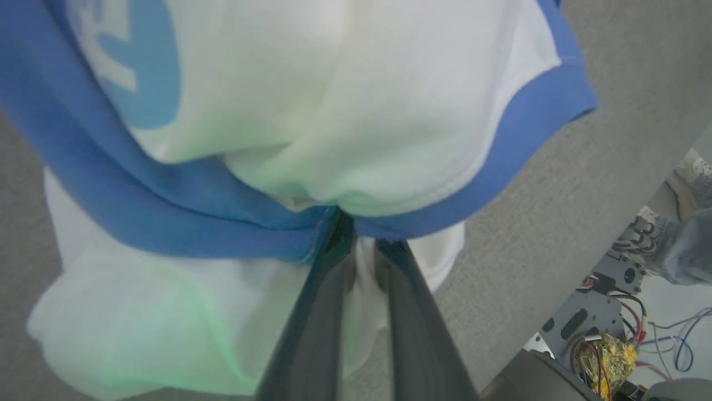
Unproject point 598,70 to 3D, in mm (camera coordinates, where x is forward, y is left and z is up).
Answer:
(142, -133, 64)

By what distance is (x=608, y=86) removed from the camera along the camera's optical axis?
0.145 meters

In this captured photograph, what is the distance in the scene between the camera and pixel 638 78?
0.496 ft

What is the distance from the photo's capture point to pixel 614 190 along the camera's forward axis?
0.157 m

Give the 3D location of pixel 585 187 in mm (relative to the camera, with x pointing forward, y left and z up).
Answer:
(150, -131, 1)

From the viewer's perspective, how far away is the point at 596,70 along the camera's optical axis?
0.464 feet

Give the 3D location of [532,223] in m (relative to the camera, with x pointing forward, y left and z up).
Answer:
(0.142, -0.094, -0.018)

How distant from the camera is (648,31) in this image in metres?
0.149

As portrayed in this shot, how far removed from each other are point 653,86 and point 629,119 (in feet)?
0.098

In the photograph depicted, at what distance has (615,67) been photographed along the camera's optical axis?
14.5 cm

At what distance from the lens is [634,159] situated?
0.520 feet

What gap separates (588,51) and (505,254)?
11.6 cm

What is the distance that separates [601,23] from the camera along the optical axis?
0.139 m

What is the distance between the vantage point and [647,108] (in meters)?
0.156
